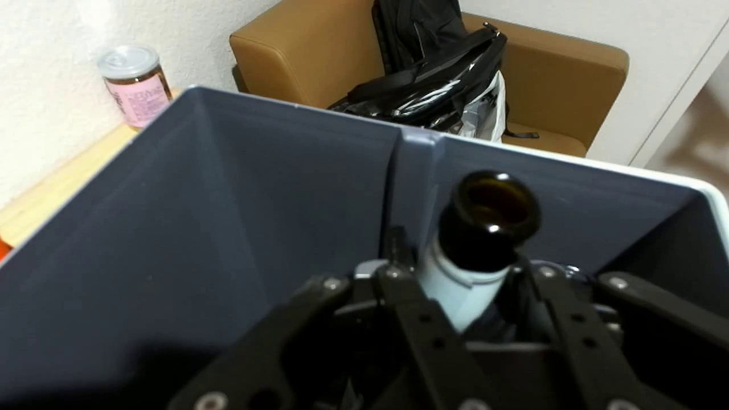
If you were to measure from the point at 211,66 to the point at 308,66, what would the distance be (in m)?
0.211

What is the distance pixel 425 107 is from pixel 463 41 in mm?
143

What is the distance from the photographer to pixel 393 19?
0.927 m

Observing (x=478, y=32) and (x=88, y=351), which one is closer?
(x=88, y=351)

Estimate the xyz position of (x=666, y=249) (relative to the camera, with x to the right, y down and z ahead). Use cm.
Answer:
(11.6, 1.7, 16.3)

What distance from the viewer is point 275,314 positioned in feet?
0.349

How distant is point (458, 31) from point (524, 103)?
0.332 m

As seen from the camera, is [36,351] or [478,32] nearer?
[36,351]

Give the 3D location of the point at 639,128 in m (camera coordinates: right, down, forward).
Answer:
(0.822, -0.233, 1.265)

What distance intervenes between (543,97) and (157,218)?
1.190 m

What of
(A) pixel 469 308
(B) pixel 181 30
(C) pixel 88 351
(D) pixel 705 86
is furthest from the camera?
(D) pixel 705 86

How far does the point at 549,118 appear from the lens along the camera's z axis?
120.9 centimetres

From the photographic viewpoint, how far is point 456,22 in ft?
3.359

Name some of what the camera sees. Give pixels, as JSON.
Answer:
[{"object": "glass bottle", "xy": [482, 245]}]

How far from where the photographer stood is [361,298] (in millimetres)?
122

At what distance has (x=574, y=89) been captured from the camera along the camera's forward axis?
44.39 inches

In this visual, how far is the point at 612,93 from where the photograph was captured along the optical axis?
109.8 cm

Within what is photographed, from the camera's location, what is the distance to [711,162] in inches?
60.64
